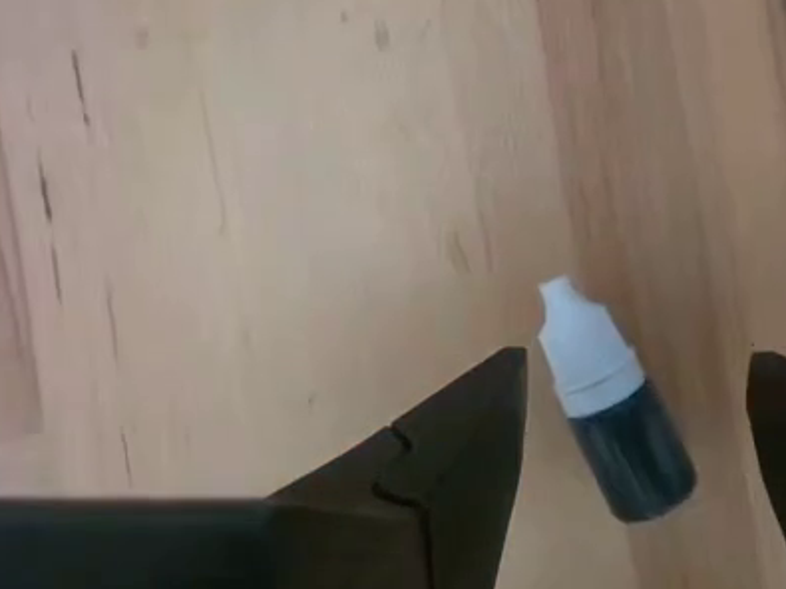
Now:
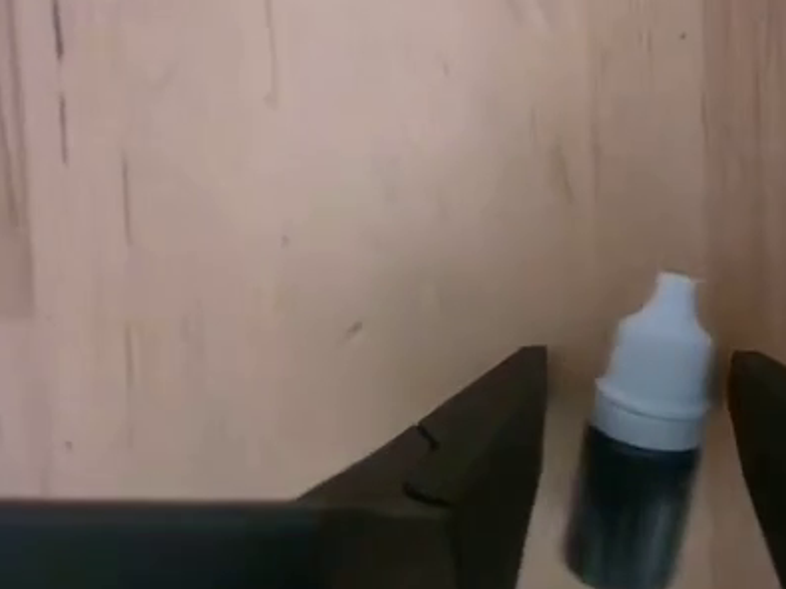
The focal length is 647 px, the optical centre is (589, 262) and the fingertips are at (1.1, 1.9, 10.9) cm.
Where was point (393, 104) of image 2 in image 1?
[321, 218]
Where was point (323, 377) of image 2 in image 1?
[289, 443]
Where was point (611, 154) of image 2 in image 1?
[497, 231]
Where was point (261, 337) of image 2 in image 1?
[235, 419]
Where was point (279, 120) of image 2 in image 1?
[231, 245]
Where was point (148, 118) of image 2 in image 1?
[123, 256]
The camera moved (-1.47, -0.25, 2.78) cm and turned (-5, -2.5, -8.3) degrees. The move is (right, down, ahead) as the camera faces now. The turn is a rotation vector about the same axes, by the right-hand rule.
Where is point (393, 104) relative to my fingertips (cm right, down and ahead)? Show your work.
Same point in image 1: (321, 218)
Lens distortion: small
Corrected for the turn = (321, 218) rotated by (5, 2.5, 8.3) degrees = (363, 126)
Shift in x = 363 - 393 = -30 px
Pixels from centre = 363 - 589 = -226 px
Depth = (focal length × move right - pixels from centre × move ahead) / shift = (647 × (-1.47) - (-226) × 2.78) / (-30) = (-951.09 - (-628.28)) / (-30) = -322.81 / (-30) = 10.8 cm
Right of the camera = (x - centre x) × depth / focal length = (393 - 589) × 10.8 / 647 = -3.3 cm
Down from the camera = (y - centre y) × depth / focal length = (104 - 262) × 10.8 / 647 = -2.6 cm
From the fingertips = (right, down, depth) - fingertips = (-3.3, -2.6, 10.8) - (1.1, 1.9, 10.9) = (-4.4, -4.5, -0.1) cm
Between the fingers? no
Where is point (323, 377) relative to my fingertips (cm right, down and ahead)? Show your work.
Same point in image 1: (289, 443)
Lens distortion: small
Corrected for the turn = (289, 443) rotated by (5, 2.5, 8.3) degrees = (309, 340)
Shift in y = 340 - 377 = -37 px
Pixels from centre = 340 - 262 = 78 px
Depth = (focal length × move down - pixels from centre × move ahead) / shift = (647 × (-0.25) - 78 × 2.78) / (-37) = (-161.75 - 216.84) / (-37) = -378.59 / (-37) = 10.2 cm
Right of the camera = (x - centre x) × depth / focal length = (323 - 589) × 10.2 / 647 = -4.2 cm
Down from the camera = (y - centre y) × depth / focal length = (377 - 262) × 10.2 / 647 = 1.8 cm
From the fingertips = (right, down, depth) - fingertips = (-4.2, 1.8, 10.2) - (1.1, 1.9, 10.9) = (-5.3, -0.1, -0.7) cm
Between the fingers? no
